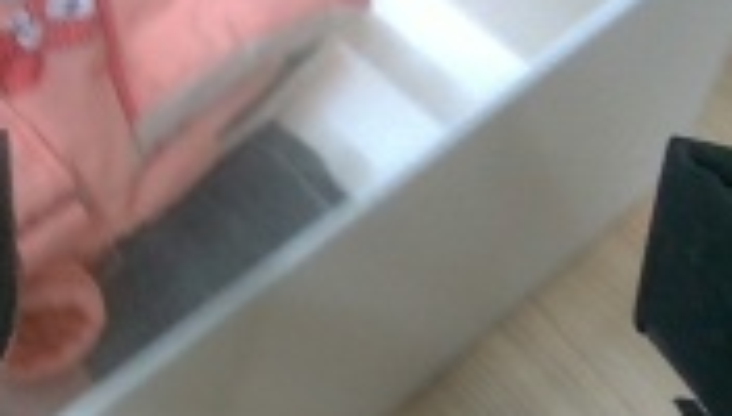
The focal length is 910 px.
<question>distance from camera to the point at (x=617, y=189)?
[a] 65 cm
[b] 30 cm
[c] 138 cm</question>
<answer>[b] 30 cm</answer>
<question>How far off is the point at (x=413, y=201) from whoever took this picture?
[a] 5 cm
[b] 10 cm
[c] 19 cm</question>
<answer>[c] 19 cm</answer>
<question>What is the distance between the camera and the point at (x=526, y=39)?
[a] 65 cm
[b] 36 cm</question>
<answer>[b] 36 cm</answer>
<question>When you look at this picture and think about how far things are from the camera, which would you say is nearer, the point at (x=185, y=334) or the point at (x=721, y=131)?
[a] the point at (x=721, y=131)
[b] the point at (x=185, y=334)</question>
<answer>[b] the point at (x=185, y=334)</answer>
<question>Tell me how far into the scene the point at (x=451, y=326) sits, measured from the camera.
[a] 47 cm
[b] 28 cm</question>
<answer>[b] 28 cm</answer>
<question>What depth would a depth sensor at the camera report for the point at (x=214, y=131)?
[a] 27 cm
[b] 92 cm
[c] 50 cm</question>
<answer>[a] 27 cm</answer>
